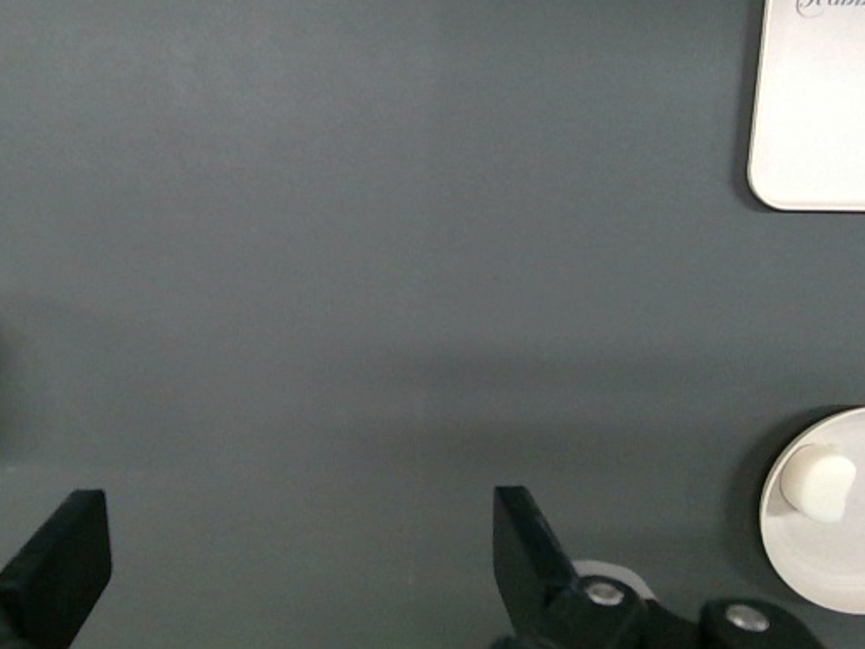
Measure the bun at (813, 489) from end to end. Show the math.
Real size: about 6.4 cm
Opposite edges: (805, 516), (827, 446)
Size in the image = sqrt((827 - 805)^2 + (516 - 446)^2) = 73 px
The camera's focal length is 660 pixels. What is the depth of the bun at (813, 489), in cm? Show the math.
Depth = focal length * real size / size in the image = 660 * 6.4 / 73 = 57.9 cm
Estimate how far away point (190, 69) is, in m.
0.553
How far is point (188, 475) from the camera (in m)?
0.610
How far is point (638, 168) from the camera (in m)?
0.560
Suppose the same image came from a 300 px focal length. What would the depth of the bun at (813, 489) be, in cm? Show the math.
Depth = focal length * real size / size in the image = 300 * 6.4 / 73 = 26.3 cm
